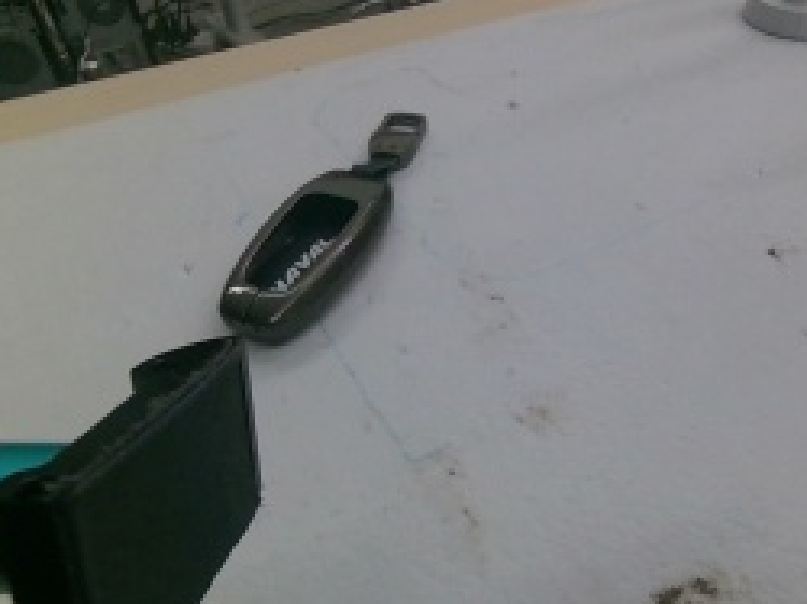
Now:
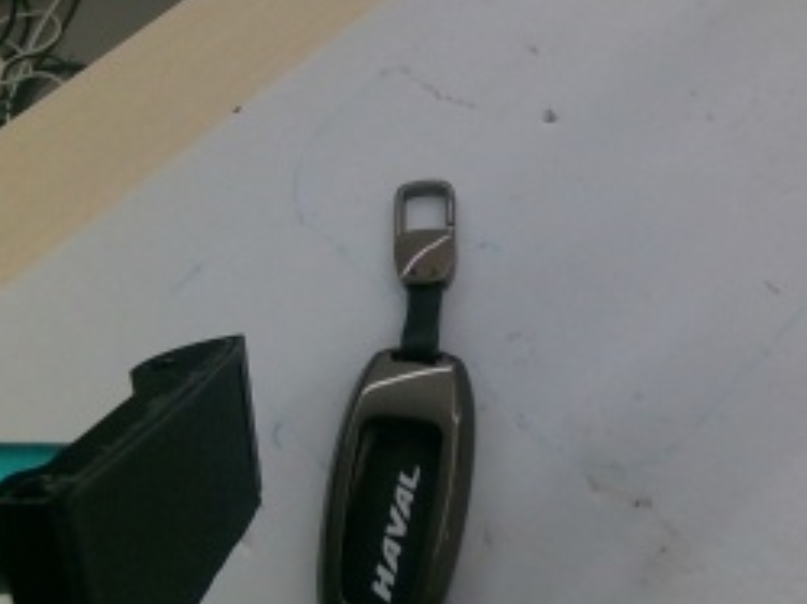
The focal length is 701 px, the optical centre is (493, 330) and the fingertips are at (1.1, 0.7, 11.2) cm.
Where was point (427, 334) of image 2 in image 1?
[373, 169]
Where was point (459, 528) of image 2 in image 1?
[349, 275]
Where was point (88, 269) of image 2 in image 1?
[155, 123]
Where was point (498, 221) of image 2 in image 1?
[453, 145]
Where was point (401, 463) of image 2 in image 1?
[325, 233]
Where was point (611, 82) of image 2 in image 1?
[564, 96]
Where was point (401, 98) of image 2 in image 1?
[412, 82]
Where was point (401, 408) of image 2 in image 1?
[335, 192]
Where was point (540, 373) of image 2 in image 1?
[449, 219]
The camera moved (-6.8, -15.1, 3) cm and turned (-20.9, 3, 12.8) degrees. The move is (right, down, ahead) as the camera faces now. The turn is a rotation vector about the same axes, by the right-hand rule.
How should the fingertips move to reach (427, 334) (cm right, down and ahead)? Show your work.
In image 1: (373, 169)
Lens distortion: small
Corrected for the turn = (373, 169) rotated by (20.9, -3, -12.8) degrees = (241, -98)
Parallax in y = -98 - 334 = -432 px
Pixels from centre = -98 - 330 = -428 px
Depth = (focal length * move down - pixels from centre * move ahead) / parallax = (701 * (-15.1) - (-428) * 3) / (-432) = (-10585.1 - (-1284)) / (-432) = -9301.1 / (-432) = 21.5 cm
Right of the camera = (x - centre x) * depth / focal length = (427 - 493) * 21.5 / 701 = -2.0 cm
Down from the camera = (y - centre y) * depth / focal length = (334 - 330) * 21.5 / 701 = 0.1 cm
Offset = (right, down, depth) - fingertips = (-2.0, 0.1, 21.5) - (1.1, 0.7, 11.2) = (-3.1, -0.6, 10.3) cm
Between the fingers? no
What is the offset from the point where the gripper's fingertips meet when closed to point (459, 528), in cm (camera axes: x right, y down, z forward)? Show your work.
In image 1: (349, 275)
Lens distortion: small
Corrected for the turn = (349, 275) rotated by (20.9, -3, -12.8) degrees = (254, 41)
Parallax in y = 41 - 528 = -487 px
Pixels from centre = 41 - 330 = -289 px
Depth = (focal length * move down - pixels from centre * move ahead) / parallax = (701 * (-15.1) - (-289) * 3) / (-487) = (-10585.1 - (-867)) / (-487) = -9718.1 / (-487) = 20.0 cm
Right of the camera = (x - centre x) * depth / focal length = (459 - 493) * 20.0 / 701 = -1.0 cm
Down from the camera = (y - centre y) * depth / focal length = (528 - 330) * 20.0 / 701 = 5.6 cm
Offset = (right, down, depth) - fingertips = (-1.0, 5.6, 20.0) - (1.1, 0.7, 11.2) = (-2.1, 4.9, 8.8) cm
Between the fingers? no
